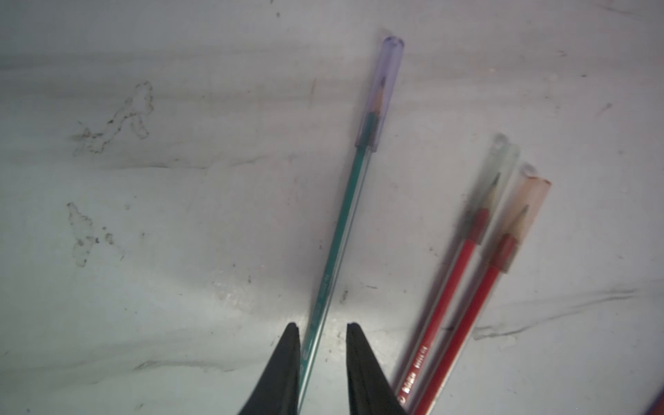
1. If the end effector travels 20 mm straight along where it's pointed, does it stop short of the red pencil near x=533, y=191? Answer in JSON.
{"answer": true}
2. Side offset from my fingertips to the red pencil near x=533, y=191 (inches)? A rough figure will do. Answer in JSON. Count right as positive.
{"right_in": 4}
